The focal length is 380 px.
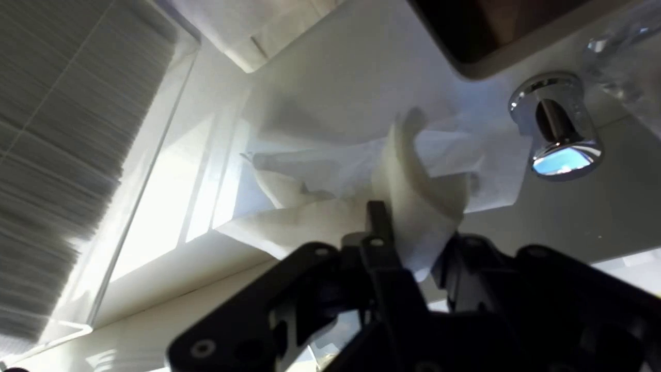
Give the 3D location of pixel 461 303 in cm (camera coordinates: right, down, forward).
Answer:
(4.1, 3.6, 12.0)

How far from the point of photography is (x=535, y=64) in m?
0.25

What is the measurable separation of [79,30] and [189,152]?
15.2 centimetres

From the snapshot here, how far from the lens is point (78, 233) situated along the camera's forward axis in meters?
0.15

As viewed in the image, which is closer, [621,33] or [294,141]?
[621,33]

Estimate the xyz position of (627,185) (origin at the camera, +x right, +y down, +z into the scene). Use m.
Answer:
(0.202, -0.001, 0.261)

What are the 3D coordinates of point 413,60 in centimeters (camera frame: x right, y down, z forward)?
(5.1, -8.1, 24.2)

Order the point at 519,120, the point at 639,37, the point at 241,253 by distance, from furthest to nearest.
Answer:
the point at 241,253 > the point at 519,120 > the point at 639,37

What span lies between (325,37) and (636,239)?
23.6 cm

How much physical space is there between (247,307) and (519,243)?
0.26m

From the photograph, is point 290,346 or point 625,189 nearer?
point 290,346

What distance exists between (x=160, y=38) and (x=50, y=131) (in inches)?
3.89

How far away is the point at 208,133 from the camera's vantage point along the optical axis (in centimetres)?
30.2

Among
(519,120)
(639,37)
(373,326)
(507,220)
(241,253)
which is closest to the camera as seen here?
(373,326)

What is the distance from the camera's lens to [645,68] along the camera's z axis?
209mm

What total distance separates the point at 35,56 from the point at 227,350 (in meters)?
0.15

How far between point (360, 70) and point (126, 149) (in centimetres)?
14.7

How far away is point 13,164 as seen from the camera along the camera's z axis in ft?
0.44

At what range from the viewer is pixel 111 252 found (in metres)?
0.15

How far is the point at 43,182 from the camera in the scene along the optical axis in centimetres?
14.1

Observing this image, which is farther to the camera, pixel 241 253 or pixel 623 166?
pixel 241 253

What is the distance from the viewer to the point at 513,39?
25.8 cm

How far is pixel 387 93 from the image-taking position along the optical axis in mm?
262
